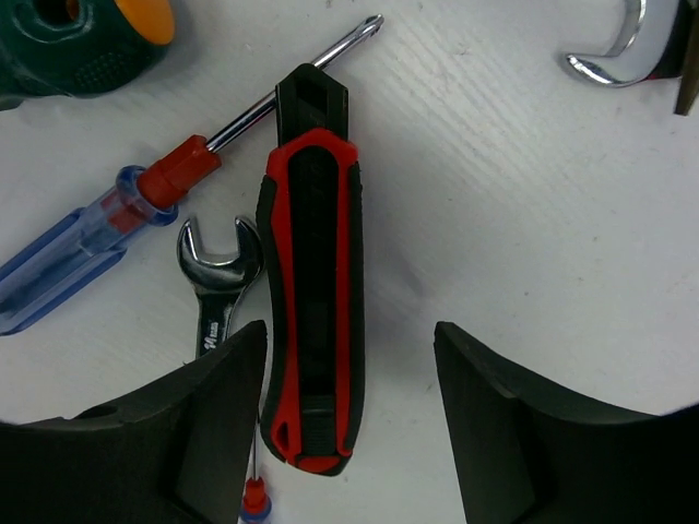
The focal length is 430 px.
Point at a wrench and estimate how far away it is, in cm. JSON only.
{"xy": [220, 278], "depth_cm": 14.9}
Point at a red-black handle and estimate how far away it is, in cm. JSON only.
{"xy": [309, 207], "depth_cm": 12.9}
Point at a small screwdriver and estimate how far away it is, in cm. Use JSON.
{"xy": [91, 239], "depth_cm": 13.0}
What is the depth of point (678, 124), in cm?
13.7
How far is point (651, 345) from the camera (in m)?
0.176
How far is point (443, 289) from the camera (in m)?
0.160
